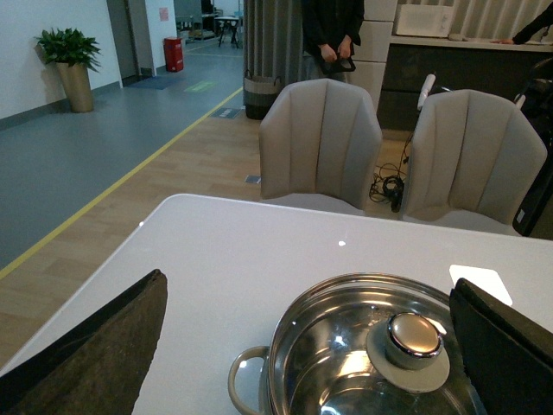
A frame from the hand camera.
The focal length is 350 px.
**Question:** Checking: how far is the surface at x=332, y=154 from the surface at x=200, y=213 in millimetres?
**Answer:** 766

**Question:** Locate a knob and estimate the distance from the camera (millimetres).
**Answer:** x=413, y=337, 276 millimetres

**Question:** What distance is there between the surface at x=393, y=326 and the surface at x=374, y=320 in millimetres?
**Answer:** 109

